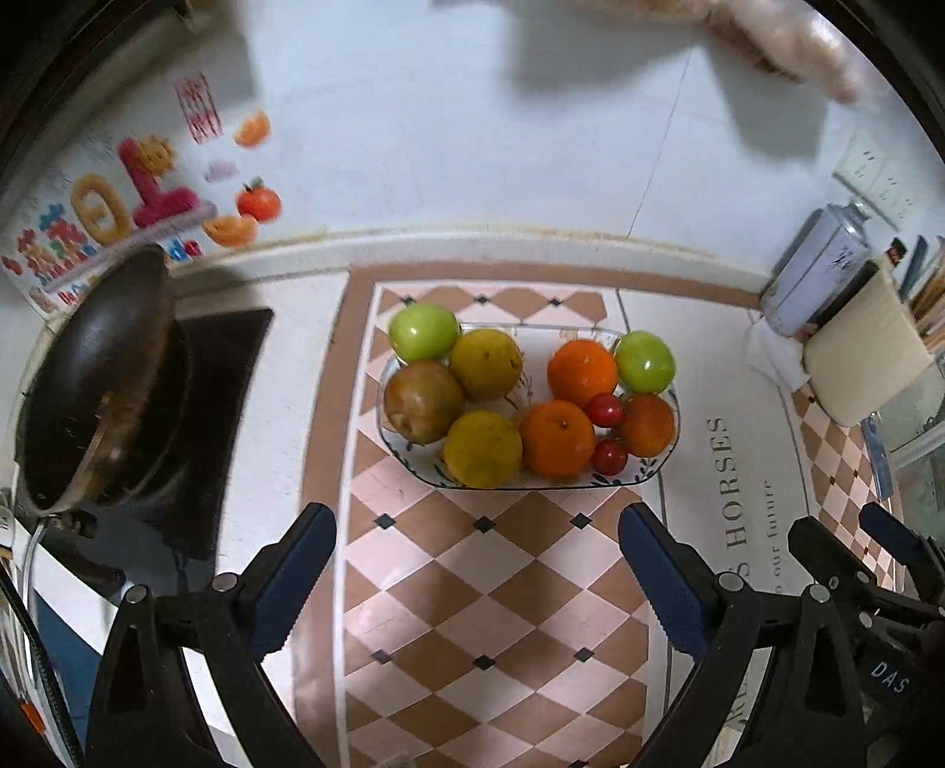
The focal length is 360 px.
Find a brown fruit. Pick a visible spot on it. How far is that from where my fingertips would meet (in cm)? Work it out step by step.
Where the fingertips would meet: at (474, 495), depth ~ 13.1 cm
Brown fruit: at (424, 401), depth ~ 27.0 cm
Ahead = object depth - fingertip depth = 27.0 - 13.1 = 13.9 cm
Right of the fingertips ~ -3.8 cm
Down from the fingertips ~ -3.5 cm
Total distance = sqrt(ahead**2 + right**2 + down**2) = sqrt(13.9**2 + (-3.8)**2 + (-3.5)**2) = 14.8 cm
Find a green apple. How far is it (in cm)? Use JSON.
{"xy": [644, 358], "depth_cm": 29.6}
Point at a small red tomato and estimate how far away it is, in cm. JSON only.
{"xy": [608, 459], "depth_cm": 28.2}
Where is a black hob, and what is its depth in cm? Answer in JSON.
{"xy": [182, 510], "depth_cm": 27.8}
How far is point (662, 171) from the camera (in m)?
0.300
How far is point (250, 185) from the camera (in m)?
0.303
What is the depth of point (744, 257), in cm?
39.1
